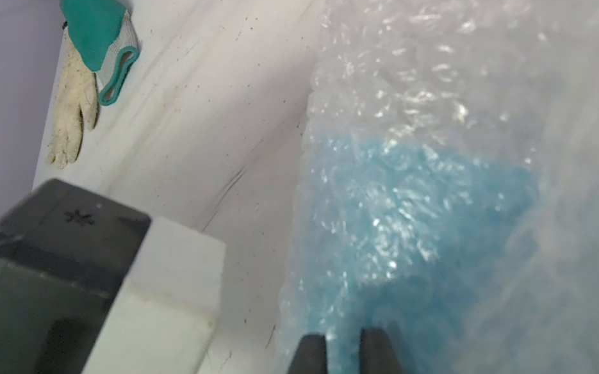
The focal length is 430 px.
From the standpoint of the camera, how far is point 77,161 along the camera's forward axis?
513 millimetres

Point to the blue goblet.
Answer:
(423,213)

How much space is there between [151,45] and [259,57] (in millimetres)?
184

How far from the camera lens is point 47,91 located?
2.238 feet

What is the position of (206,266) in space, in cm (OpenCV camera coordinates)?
(-2.0, 1.6, 10.5)

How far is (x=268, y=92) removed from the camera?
0.28 m

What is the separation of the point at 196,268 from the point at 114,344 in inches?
0.80

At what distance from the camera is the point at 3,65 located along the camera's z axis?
2.119ft

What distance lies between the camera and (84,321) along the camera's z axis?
0.09 meters

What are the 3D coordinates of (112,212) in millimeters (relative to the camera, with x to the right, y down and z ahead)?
(-42, 5, 106)

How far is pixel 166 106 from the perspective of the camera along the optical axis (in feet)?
1.24

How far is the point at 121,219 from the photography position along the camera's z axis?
10.6 centimetres

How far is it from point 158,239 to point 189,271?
0.01 metres

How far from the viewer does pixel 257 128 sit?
0.924 ft
